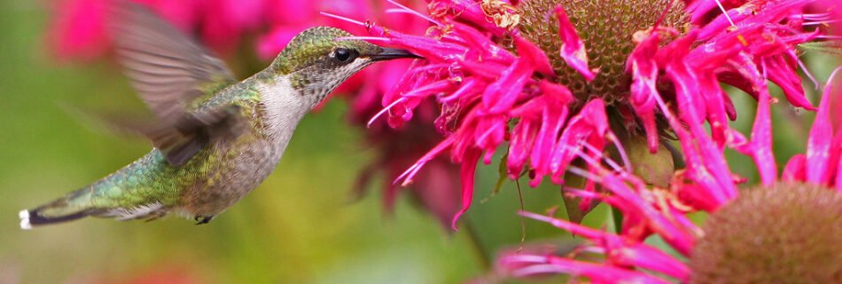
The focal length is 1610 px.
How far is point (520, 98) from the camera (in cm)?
35.2
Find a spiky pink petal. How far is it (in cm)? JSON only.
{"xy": [573, 45], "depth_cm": 34.2}
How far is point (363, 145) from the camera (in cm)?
51.2
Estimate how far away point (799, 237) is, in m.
0.30
